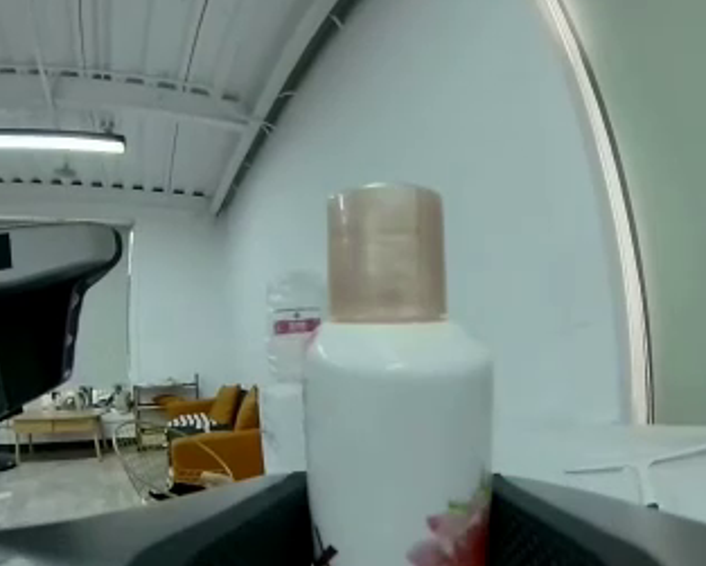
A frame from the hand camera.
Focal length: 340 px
**For this image, determine the depth of the spot at pixel 287,375.**
139.0 cm

**Kindly provide the distance between the spot at pixel 612,352 and the spot at pixel 287,375.**
118.4 cm

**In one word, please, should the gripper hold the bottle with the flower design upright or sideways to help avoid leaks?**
Upright

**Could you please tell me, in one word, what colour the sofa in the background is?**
Orange

**Which is nearer to us in this shot, the bottle at 395,476 or the spot at pixel 271,312?**
the bottle at 395,476

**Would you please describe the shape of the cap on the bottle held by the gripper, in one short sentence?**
The cap is roughly cylindrical with a flat top.

**I want to know how far the spot at pixel 612,352 is from the camera.**
52.2 cm

